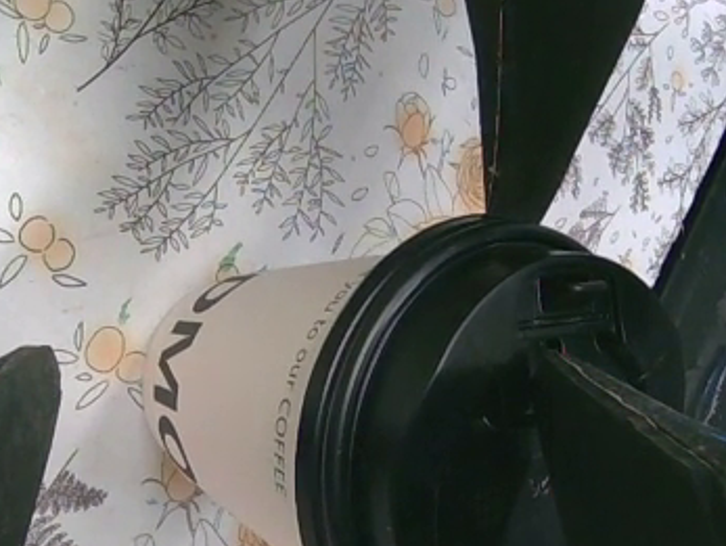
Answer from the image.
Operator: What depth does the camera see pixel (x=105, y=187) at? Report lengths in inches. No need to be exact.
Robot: Approximately 9 in
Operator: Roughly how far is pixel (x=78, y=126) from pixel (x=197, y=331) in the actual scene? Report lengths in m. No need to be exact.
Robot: Approximately 0.07 m
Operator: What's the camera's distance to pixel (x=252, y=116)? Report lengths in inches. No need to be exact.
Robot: Approximately 10 in
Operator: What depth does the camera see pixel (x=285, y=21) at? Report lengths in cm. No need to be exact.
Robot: Approximately 26 cm
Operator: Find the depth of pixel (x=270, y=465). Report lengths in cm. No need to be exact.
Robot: Approximately 16 cm
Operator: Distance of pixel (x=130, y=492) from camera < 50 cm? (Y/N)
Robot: Y
